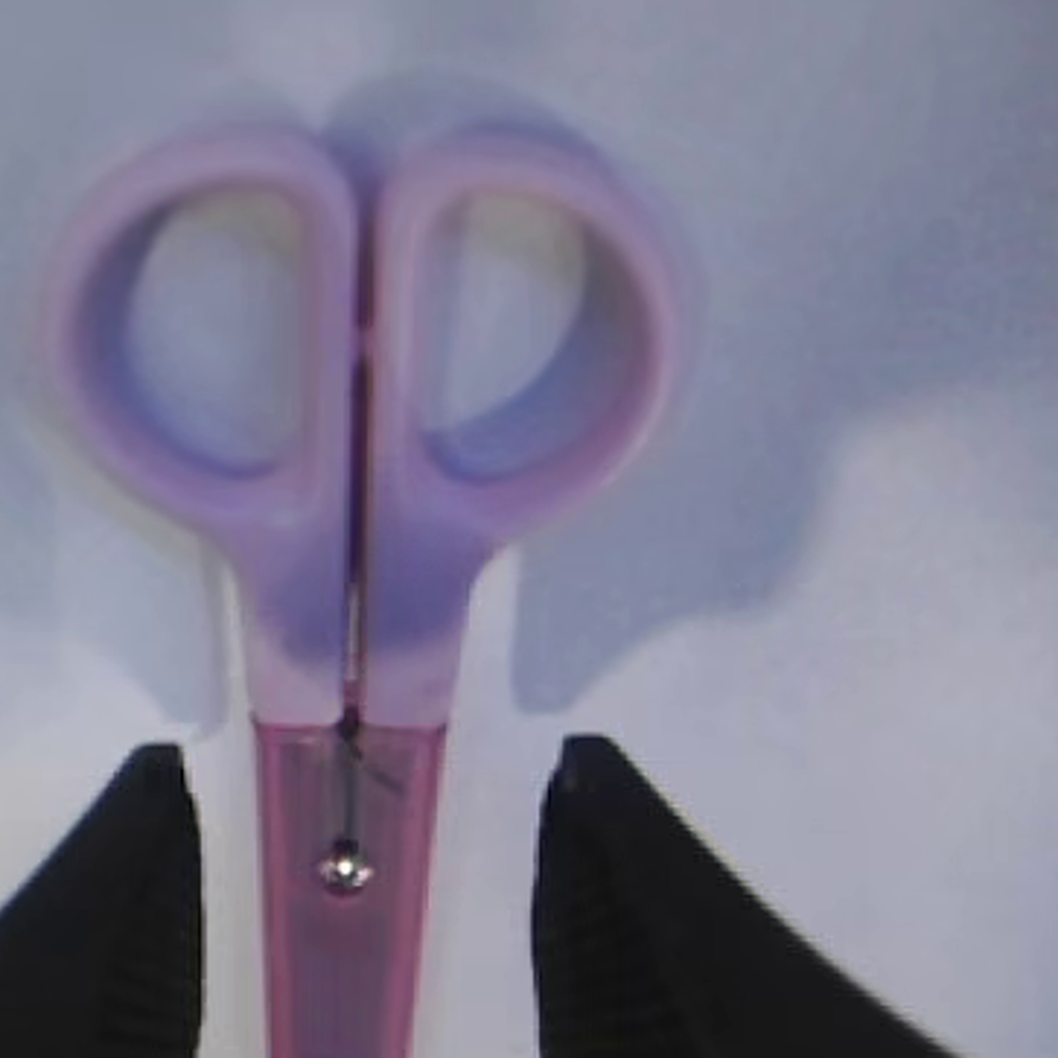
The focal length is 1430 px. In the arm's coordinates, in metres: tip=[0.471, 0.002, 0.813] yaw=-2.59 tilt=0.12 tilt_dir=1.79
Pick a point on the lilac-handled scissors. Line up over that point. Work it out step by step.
Lilac-handled scissors: at (365, 537)
Where the gripper would land: (363, 674)
Offset right in the image ≈ 0.000 m
Offset up in the image ≈ 0.013 m
Image right, in the arm's axes = (cos(yaw), sin(yaw)) = (cos(-2.59), sin(-2.59)) = (-0.852, -0.524)
Image up, in the arm's axes = (-sin(yaw), cos(yaw)) = (0.524, -0.852)
Move = offset right × image right + offset up × image up = 0.000 × (-0.852, -0.524) + 0.013 × (0.524, -0.852) = (0.007, -0.011) m
Target = tip + move = (0.471, 0.002) + (0.007, -0.011) = (0.478, -0.009) m
Length of the move = √(0.007² + (-0.011)²) = 0.013 m
Lined up before the move (within 0.02 m)? 0.013 < 0.02, so yes
